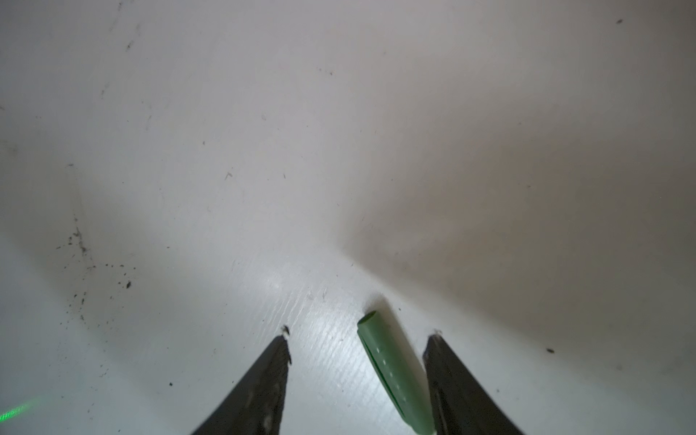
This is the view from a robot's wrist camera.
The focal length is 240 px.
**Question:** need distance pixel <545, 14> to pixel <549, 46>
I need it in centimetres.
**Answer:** It comes to 1.3 centimetres.

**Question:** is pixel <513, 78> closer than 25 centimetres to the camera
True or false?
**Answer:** true

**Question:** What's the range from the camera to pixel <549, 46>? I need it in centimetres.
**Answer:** About 10.6 centimetres from the camera.

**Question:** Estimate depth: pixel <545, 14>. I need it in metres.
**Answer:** Approximately 0.106 metres.

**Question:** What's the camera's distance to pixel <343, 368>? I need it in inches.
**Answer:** Approximately 5.5 inches.

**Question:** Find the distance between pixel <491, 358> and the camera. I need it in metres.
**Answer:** 0.117 metres from the camera.

